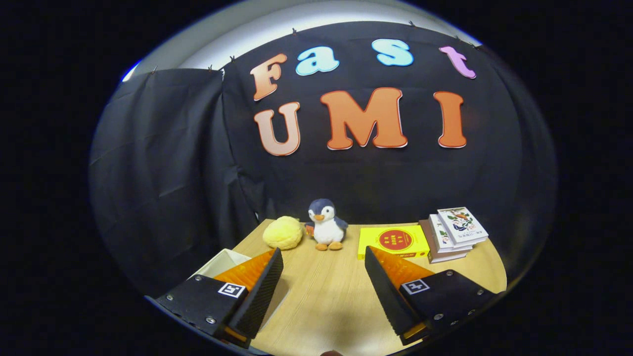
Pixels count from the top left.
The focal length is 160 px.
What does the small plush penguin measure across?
125 millimeters
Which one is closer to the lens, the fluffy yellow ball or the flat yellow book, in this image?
the flat yellow book
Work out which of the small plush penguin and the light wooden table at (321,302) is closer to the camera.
the light wooden table
